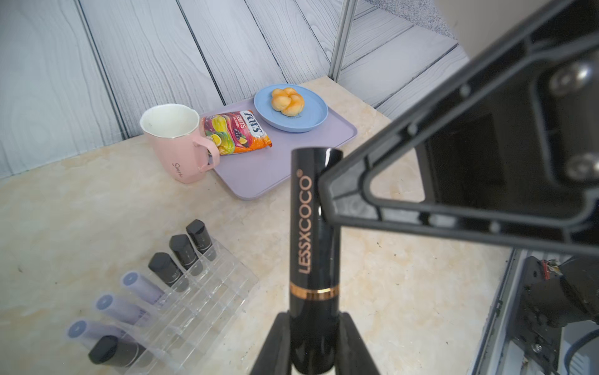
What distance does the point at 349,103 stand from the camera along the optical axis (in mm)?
669

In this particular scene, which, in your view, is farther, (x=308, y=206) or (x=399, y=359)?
(x=399, y=359)

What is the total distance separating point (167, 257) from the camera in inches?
8.88

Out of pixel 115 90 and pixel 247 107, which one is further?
pixel 247 107

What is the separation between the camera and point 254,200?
39.5cm

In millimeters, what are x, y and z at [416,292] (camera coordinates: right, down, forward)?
(184, 147, 354)

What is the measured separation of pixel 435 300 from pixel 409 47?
63.2cm

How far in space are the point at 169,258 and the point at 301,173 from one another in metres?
0.223

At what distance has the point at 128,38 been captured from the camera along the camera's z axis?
0.371 m

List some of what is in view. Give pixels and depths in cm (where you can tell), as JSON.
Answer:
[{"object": "blue plate", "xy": [311, 120], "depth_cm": 55.1}, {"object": "candy bag", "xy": [236, 131], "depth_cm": 43.9}, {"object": "pink mug", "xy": [174, 146], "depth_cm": 31.9}, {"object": "glossy black lipstick", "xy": [313, 243], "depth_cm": 7.5}, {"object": "lilac tray", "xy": [275, 162], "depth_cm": 45.3}, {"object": "clear gridded tray", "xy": [210, 292]}]

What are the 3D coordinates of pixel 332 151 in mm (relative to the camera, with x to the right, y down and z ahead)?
(9, -15, 73)

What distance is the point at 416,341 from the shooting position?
12.24 inches

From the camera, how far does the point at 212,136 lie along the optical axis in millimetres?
415

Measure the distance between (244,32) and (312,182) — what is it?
1.953ft

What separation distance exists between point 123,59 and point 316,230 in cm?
51.5

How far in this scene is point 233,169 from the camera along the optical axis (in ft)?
1.373

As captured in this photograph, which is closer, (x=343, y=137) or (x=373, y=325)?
(x=373, y=325)

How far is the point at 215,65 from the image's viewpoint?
500mm
